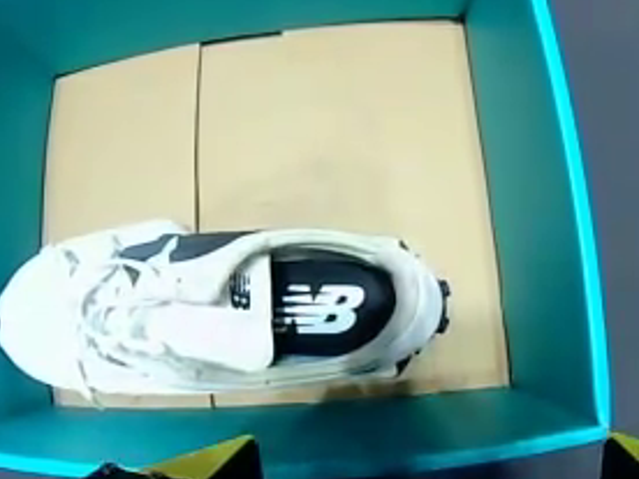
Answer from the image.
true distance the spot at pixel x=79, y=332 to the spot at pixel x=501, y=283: 271 millimetres
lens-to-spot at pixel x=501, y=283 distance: 320 millimetres
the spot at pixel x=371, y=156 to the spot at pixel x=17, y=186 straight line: 274 millimetres
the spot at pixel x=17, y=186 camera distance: 327 millimetres
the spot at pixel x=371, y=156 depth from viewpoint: 346 millimetres
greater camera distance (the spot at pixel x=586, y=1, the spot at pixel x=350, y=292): The spot at pixel x=586, y=1
